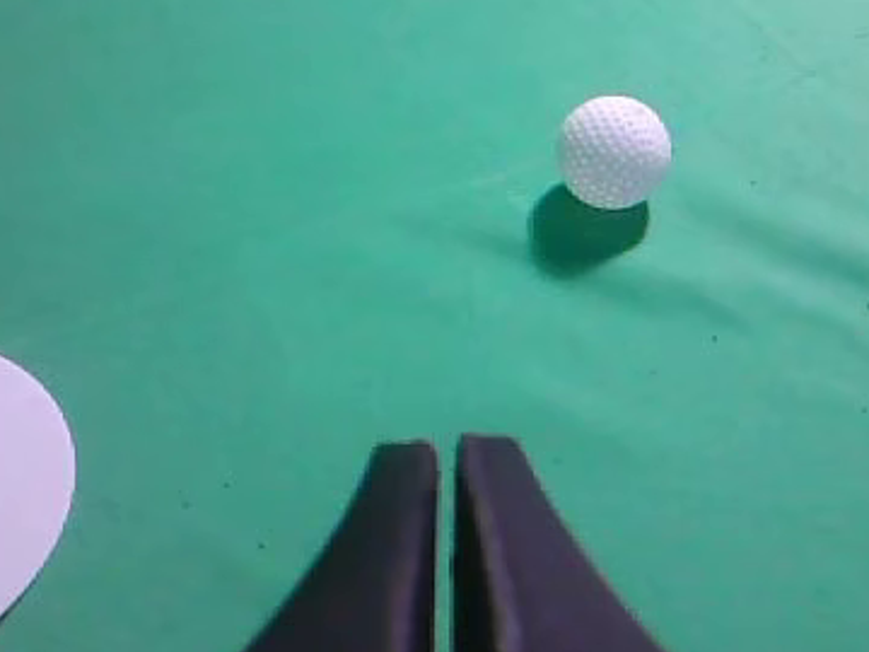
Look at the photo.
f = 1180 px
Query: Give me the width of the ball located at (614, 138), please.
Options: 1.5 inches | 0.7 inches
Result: 1.5 inches
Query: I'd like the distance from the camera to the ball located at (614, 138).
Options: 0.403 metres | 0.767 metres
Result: 0.403 metres
